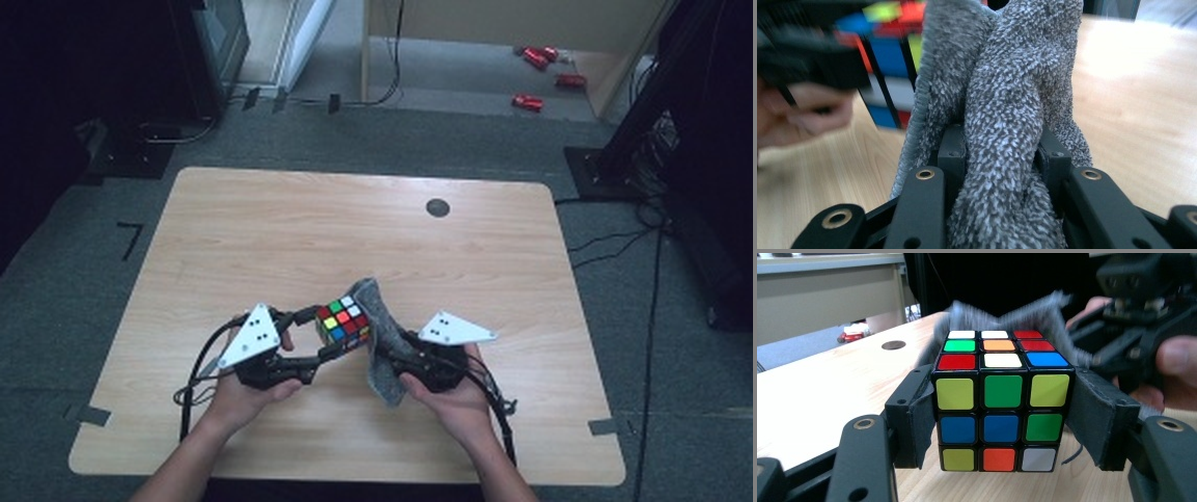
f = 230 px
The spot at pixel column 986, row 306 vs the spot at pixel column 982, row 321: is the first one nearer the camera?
No
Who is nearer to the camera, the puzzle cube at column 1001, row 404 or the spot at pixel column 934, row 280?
puzzle cube at column 1001, row 404
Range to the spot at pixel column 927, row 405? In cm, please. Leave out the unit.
8.5
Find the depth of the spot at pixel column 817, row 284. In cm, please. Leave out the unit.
133.4
